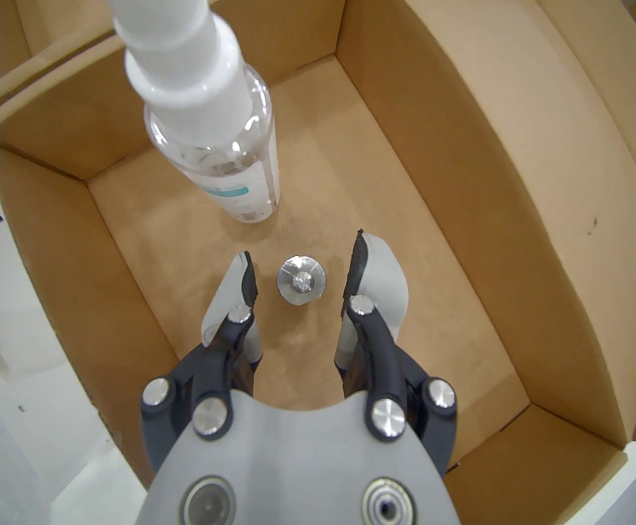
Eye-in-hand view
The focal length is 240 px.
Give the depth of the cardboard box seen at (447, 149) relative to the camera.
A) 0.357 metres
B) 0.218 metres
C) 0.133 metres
C)

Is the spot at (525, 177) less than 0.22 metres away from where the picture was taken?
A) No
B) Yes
B)

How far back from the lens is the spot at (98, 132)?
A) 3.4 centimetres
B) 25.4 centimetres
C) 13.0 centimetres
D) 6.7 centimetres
C)

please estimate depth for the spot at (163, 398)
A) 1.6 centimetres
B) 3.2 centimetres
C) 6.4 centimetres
C)

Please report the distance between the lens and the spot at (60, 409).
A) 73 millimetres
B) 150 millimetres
B)

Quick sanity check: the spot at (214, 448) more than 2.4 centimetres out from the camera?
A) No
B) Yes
B)

